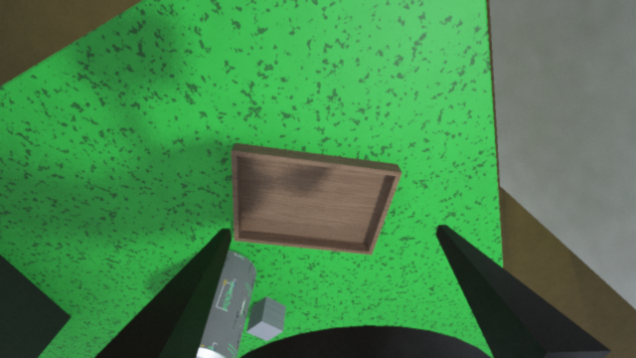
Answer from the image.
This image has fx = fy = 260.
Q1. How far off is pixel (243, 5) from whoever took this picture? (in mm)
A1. About 175 mm.

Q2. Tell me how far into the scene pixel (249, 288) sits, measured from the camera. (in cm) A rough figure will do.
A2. I'd say 29 cm.

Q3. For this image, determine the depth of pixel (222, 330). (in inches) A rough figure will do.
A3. Somewhere near 9 in.

